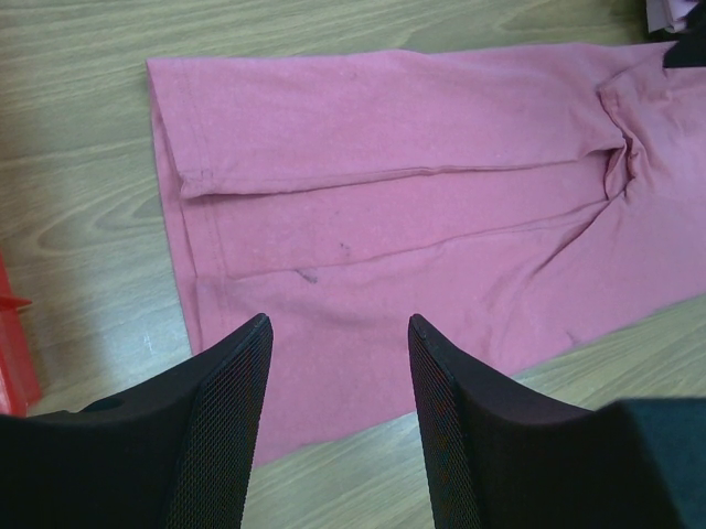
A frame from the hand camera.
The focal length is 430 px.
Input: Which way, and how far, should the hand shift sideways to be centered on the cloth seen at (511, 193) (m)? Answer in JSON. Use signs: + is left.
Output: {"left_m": -0.136}
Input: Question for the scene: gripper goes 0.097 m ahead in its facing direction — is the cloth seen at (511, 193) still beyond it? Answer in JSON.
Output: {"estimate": true}
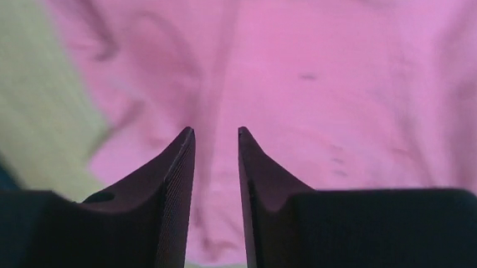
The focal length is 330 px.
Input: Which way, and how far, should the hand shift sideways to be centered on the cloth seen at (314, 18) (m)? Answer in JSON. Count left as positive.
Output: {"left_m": -0.072}
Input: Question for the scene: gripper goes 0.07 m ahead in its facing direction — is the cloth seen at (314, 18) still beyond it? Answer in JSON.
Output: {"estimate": true}
